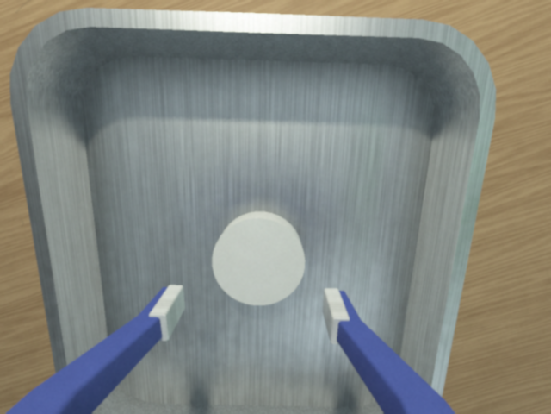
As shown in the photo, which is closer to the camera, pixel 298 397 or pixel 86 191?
pixel 86 191

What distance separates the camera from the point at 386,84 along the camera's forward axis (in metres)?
0.159

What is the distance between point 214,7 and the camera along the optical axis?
0.153 metres

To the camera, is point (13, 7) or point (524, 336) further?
point (524, 336)

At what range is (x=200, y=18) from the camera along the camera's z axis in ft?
0.388

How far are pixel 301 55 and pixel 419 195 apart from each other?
0.115 meters

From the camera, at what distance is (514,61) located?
15.9 centimetres

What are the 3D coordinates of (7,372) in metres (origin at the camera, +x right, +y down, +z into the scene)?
(-0.210, 0.129, 0.203)

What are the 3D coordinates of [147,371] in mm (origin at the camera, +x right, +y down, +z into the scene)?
(-99, 126, 200)

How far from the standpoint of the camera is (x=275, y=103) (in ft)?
0.527

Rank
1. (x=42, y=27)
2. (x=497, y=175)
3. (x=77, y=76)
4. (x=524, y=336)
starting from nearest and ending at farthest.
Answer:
1. (x=42, y=27)
2. (x=77, y=76)
3. (x=497, y=175)
4. (x=524, y=336)

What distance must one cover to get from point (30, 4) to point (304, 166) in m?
0.188

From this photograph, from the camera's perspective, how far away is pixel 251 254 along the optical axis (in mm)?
160

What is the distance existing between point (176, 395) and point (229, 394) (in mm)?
42

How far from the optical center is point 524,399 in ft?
0.688

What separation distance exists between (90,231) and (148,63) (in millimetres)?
114

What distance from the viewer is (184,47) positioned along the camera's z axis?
0.140 metres
